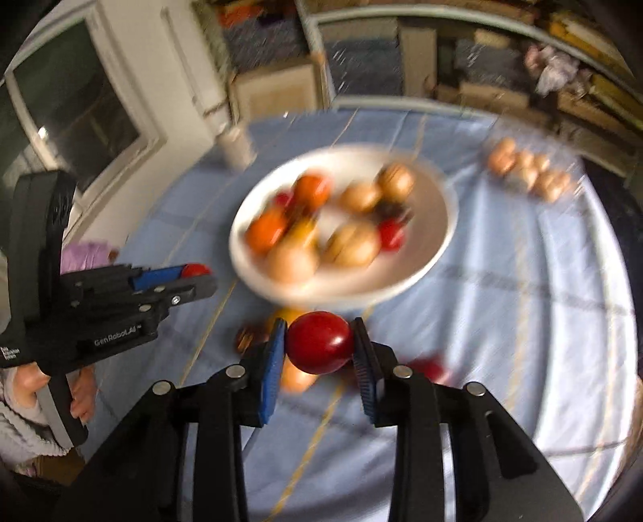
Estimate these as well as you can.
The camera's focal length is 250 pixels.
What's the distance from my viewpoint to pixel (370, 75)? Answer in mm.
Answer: 968 millimeters
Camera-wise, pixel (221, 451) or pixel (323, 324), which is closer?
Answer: pixel (221, 451)
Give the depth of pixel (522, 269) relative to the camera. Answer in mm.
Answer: 200 millimeters
